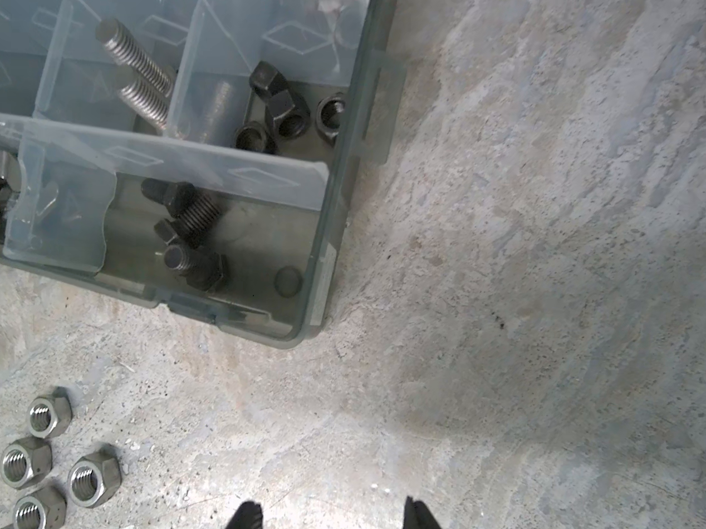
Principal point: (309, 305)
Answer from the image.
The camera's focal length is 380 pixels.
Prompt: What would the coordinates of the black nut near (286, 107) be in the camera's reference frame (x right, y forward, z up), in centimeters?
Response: (-2.0, 18.5, 9.2)

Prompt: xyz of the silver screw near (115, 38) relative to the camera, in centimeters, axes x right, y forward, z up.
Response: (-10.1, 17.9, 12.0)

